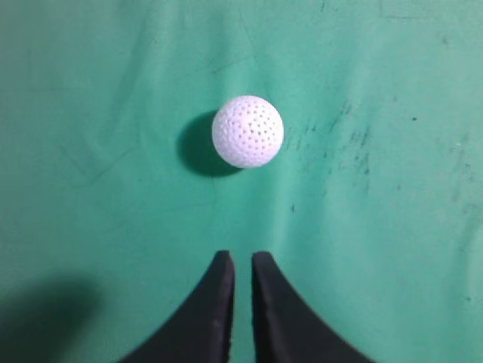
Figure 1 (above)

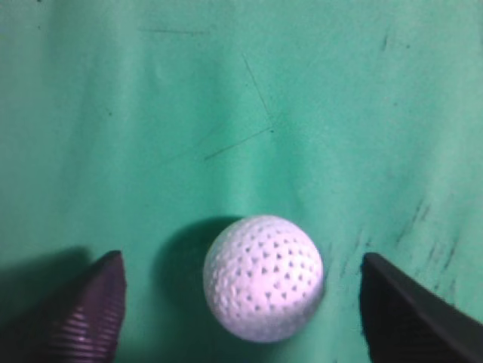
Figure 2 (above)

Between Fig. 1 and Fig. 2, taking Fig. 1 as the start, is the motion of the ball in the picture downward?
yes
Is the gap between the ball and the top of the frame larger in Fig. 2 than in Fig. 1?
yes
